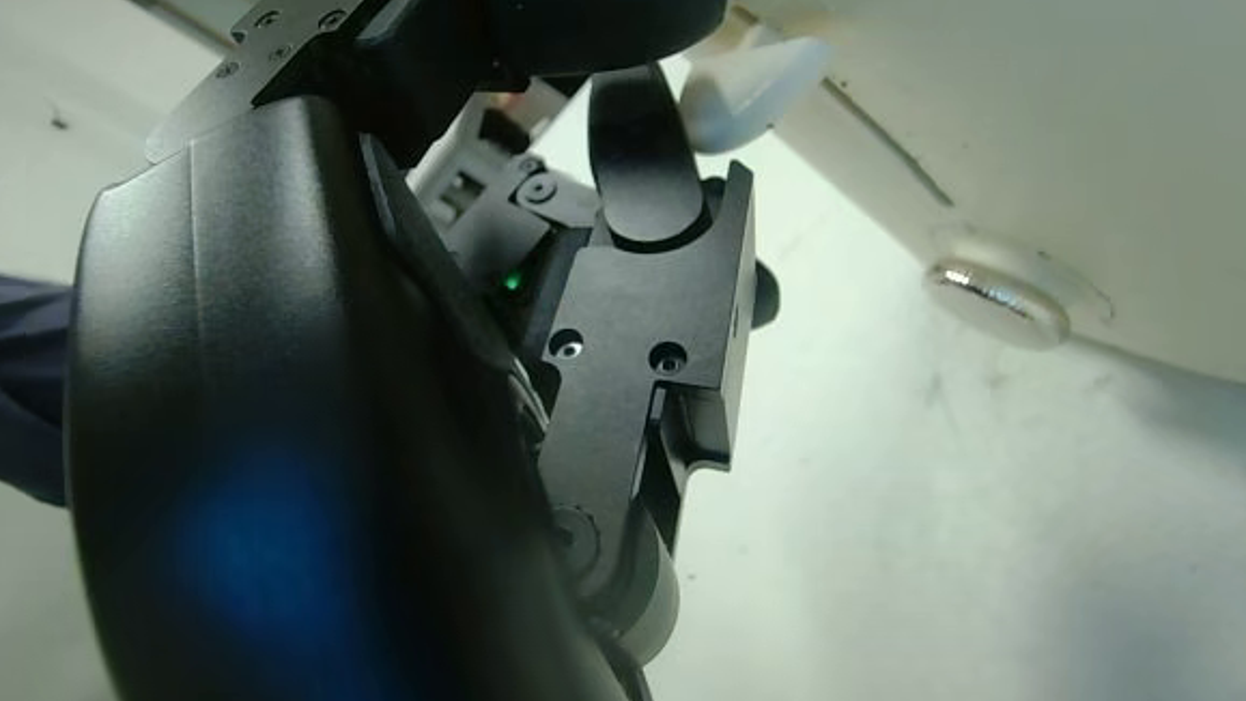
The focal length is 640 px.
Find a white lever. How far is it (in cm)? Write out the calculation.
Pixel: (758, 84)
Edges: (743, 49), (770, 128)
Span in pixels = sqrt((770 - 743)^2 + (128 - 49)^2) = 83 px
Actual span: about 1.3 cm
Depth = focal length * actual span / span in pixels = 640 * 1.3 / 83 = 10.0 cm
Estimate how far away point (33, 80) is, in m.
2.220
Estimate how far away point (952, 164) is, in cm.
11.9
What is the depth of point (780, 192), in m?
0.301
